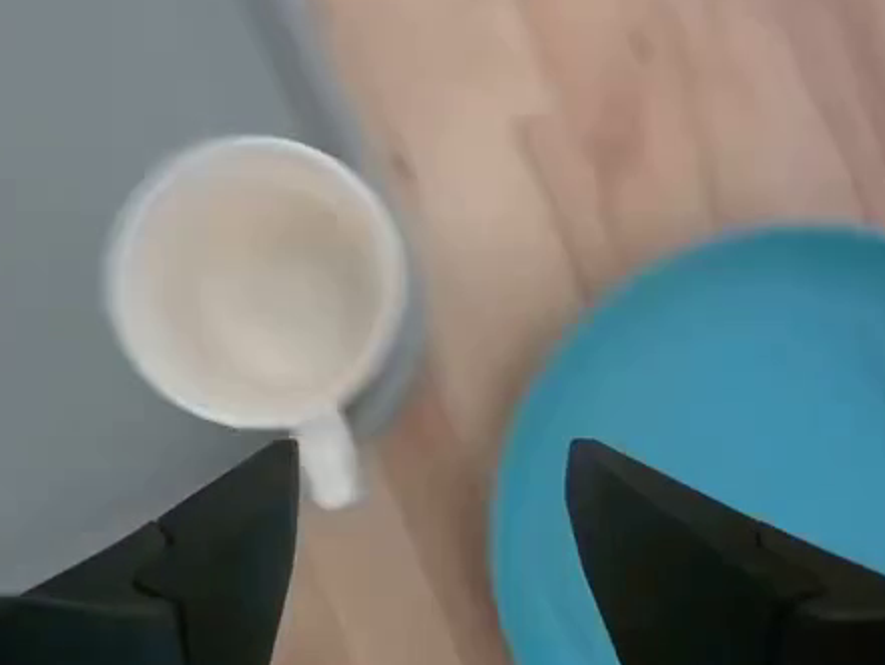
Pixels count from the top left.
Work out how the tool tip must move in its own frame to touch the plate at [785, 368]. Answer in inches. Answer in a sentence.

Using the gripper's own axes, the move from the fingertips to the plate at [785, 368] is 7.1 in to the right, 2.2 in down and 7.2 in forward.

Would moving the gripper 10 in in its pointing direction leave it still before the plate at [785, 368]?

No.

